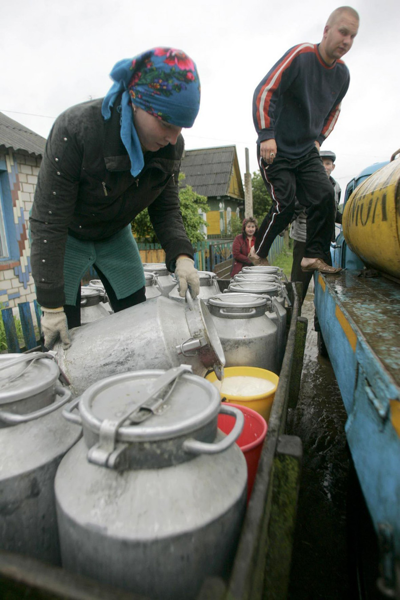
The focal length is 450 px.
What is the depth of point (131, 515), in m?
0.619
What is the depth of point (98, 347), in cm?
104.5
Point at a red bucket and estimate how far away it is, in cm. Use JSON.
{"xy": [247, 439], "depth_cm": 106.5}
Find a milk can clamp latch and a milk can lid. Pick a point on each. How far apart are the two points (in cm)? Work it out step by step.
Milk can clamp latch: at (137, 415), depth ≈ 67.4 cm
Milk can lid: at (150, 404), depth ≈ 69.4 cm
Difference in the image plane ≈ 2.1 cm
Depth difference = 69.4 - 67.4 = 2.0 cm
Straight-line distance = sqrt(difference in the image plane^2 + depth difference^2) = sqrt(2.1^2 + 2.0^2) = 2.9 cm
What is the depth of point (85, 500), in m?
0.646
